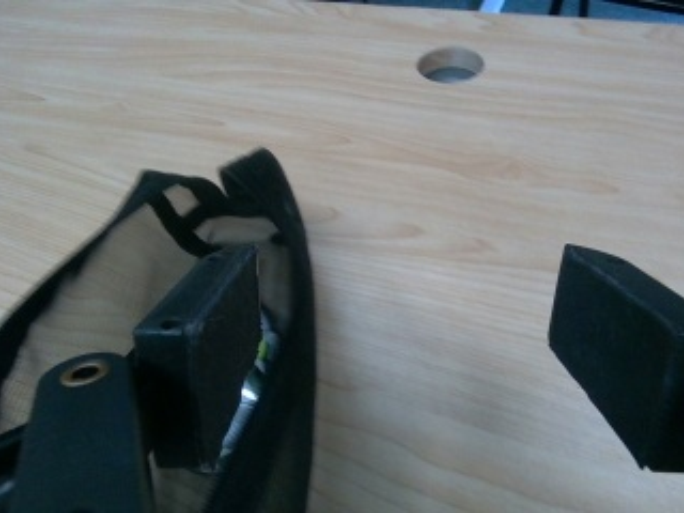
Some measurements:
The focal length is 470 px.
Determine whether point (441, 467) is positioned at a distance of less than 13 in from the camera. yes
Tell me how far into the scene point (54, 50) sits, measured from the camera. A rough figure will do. roughly 18 in
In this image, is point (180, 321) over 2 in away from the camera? yes
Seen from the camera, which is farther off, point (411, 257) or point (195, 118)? point (195, 118)
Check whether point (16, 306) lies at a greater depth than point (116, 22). no
